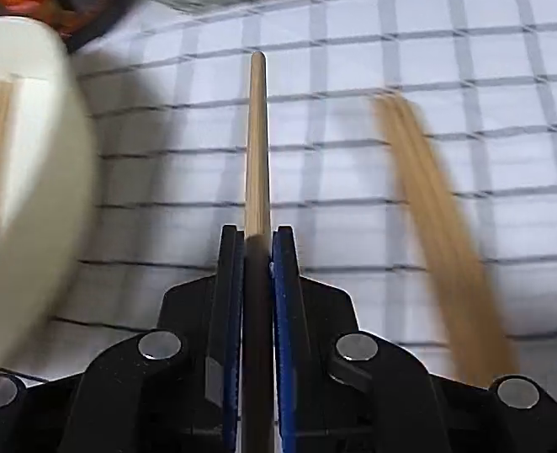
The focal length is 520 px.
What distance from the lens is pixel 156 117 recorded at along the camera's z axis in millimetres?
342

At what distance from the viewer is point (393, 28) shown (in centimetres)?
31.3

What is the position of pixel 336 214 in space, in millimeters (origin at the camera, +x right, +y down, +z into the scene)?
(31, -6, 274)

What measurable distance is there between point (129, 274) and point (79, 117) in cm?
9.8

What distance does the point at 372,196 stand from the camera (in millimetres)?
273

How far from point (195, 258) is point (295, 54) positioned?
0.491 feet

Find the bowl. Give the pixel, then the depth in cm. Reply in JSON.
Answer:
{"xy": [50, 226], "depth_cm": 25.0}

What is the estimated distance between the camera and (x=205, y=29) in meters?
0.352

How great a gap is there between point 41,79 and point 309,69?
204 mm

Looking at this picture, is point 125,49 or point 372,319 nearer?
point 372,319

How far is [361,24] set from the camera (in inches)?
12.56

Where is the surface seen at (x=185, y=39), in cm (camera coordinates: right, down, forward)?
(-6.7, -13.4, 35.4)

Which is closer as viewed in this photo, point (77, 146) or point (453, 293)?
point (453, 293)

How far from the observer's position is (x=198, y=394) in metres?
0.077

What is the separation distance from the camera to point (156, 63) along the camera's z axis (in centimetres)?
35.8

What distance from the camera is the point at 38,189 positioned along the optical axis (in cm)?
23.4

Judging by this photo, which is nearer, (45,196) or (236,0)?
(45,196)

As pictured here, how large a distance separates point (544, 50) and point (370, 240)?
167 millimetres
